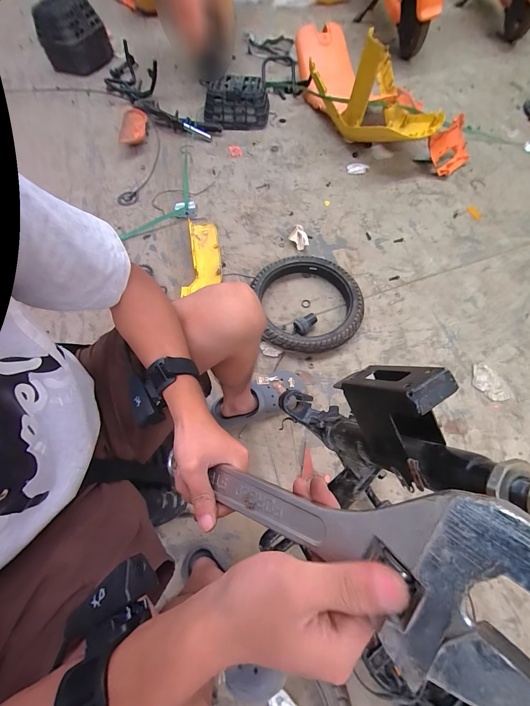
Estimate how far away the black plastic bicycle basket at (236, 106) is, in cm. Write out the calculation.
Edge pixels: (204, 106), (269, 106)
Actual size ≈ 28.9 cm
Size in the image = 269 − 204 = 65 px
Focal length ≈ 280 px
Depth = focal length × actual size ÷ size in the image = 280 × 28.9 ÷ 65 = 124.5 cm
